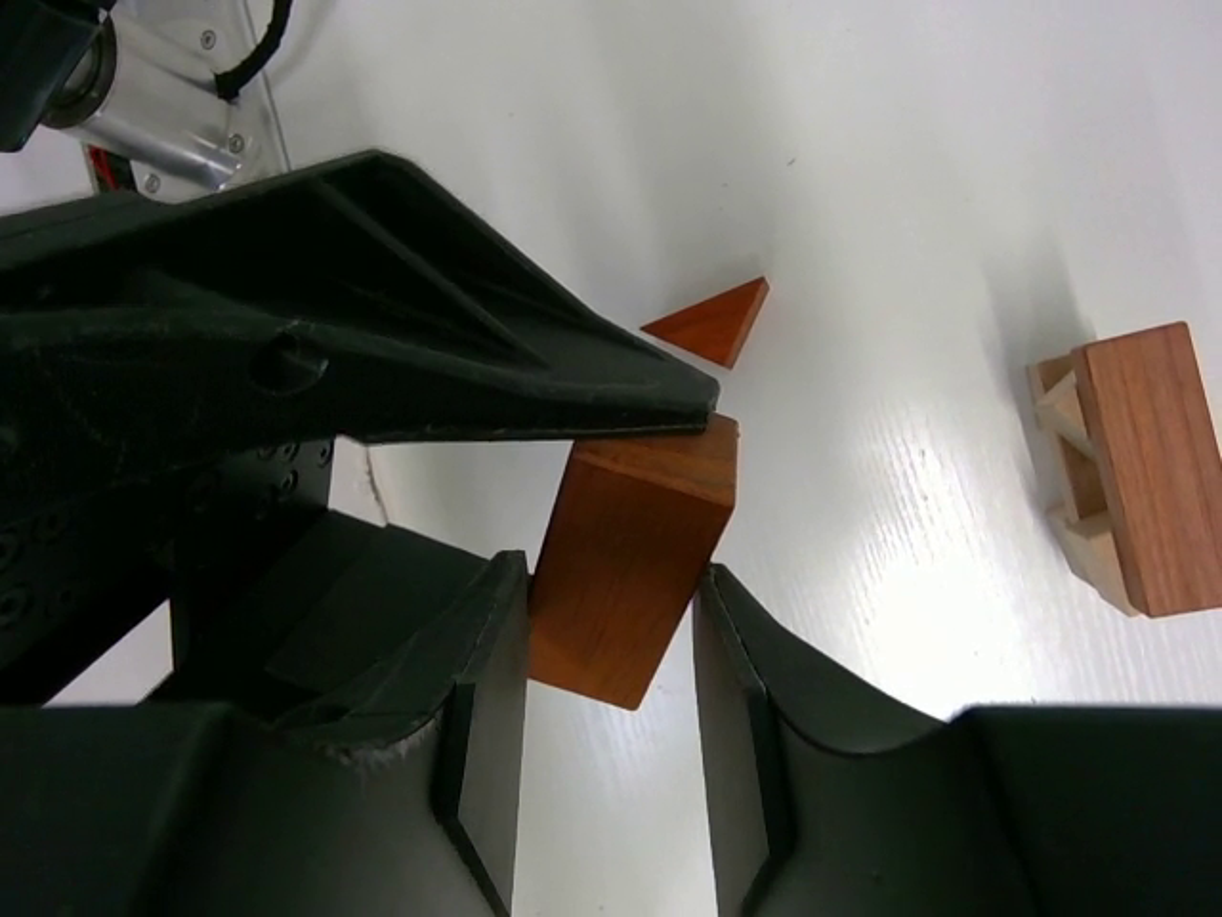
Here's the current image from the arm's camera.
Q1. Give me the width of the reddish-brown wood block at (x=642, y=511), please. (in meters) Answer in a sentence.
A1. The width of the reddish-brown wood block at (x=642, y=511) is 0.03 m.

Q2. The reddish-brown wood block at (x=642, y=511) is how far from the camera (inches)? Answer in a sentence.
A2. In this image, the depth of the reddish-brown wood block at (x=642, y=511) is roughly 5 in.

